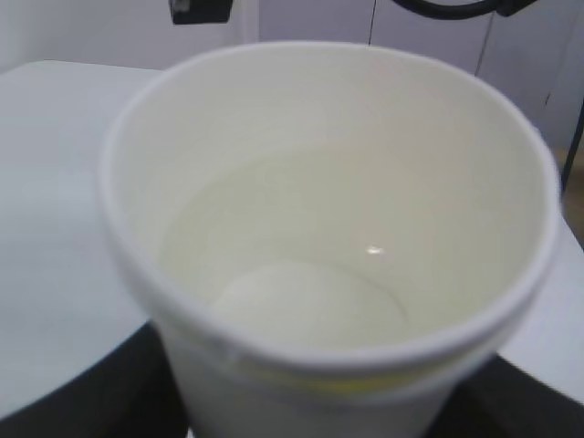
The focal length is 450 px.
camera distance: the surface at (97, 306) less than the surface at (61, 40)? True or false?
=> true
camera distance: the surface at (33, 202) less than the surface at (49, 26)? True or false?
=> true
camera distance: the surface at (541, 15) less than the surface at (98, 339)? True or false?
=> false
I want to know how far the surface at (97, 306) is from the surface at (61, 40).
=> The distance is about 0.426 meters.
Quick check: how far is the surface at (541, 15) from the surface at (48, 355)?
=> Just about 0.838 meters.
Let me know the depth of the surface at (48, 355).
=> Around 0.207 meters.
